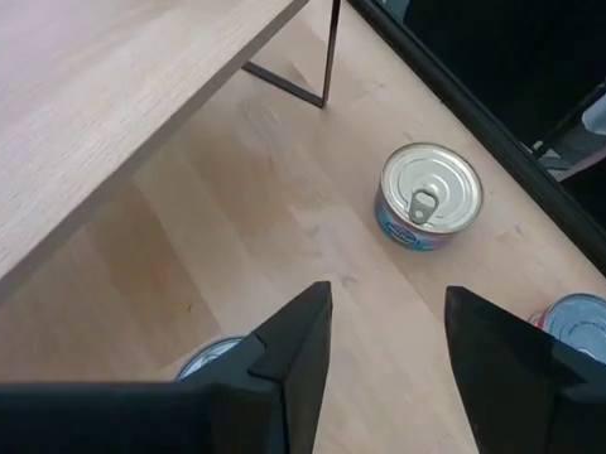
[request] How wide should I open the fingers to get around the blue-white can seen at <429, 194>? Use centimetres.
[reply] approx. 8.1 centimetres
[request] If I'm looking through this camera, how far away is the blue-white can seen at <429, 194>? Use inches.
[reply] approx. 12.9 inches
